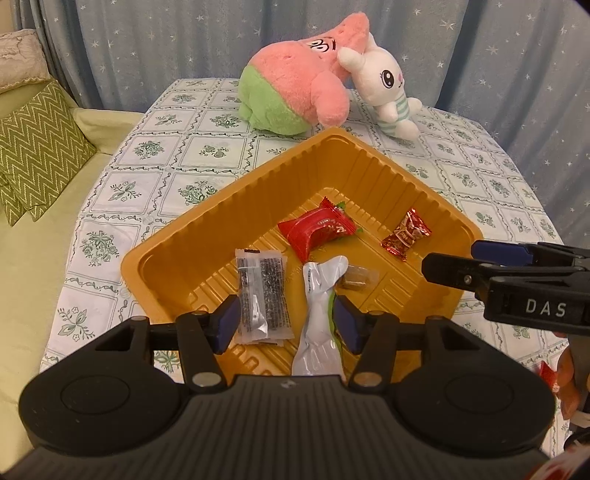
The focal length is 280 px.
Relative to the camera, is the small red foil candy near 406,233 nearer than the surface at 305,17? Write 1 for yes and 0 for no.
1
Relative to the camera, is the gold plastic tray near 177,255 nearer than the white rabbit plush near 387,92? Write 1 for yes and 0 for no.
1
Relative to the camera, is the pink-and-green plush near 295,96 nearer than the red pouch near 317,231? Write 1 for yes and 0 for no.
0
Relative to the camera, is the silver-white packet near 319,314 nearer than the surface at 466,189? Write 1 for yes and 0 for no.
1
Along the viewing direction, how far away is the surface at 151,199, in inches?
approx. 11.7 inches
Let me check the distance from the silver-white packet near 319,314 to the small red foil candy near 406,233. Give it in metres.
approx. 0.136 metres
